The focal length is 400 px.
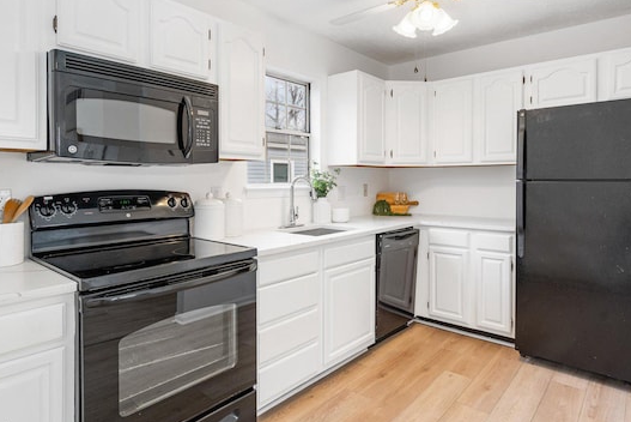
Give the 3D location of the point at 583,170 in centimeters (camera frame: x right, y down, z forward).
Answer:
(165, -25, 248)

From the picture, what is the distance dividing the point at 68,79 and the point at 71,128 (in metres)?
0.19

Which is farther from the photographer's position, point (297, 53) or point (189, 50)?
point (297, 53)

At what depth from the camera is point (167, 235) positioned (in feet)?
7.14

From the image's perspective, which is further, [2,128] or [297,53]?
[297,53]

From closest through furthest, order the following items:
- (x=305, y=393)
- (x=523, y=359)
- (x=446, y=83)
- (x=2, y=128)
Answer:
(x=2, y=128) → (x=305, y=393) → (x=523, y=359) → (x=446, y=83)

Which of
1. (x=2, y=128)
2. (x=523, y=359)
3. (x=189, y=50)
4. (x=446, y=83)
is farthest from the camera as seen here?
(x=446, y=83)

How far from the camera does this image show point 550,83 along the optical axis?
116 inches

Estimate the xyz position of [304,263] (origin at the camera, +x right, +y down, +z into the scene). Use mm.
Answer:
(-63, 297, 2311)

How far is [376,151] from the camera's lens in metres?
3.50

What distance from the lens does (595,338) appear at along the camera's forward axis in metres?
2.52

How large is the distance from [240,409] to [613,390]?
7.26 ft

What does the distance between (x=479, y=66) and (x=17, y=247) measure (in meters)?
3.71

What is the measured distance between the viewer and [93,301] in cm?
136

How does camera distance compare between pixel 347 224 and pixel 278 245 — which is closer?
pixel 278 245

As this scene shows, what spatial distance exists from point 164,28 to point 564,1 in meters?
2.64

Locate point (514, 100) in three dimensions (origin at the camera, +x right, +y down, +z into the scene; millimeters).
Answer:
(1553, -869, 3109)

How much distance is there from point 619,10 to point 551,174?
1.44 metres

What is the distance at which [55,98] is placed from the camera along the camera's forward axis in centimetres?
152

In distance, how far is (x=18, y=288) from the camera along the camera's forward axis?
127 centimetres

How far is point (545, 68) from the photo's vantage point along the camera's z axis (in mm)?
2967

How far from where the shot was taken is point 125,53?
1.76m

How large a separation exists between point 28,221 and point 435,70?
11.8ft
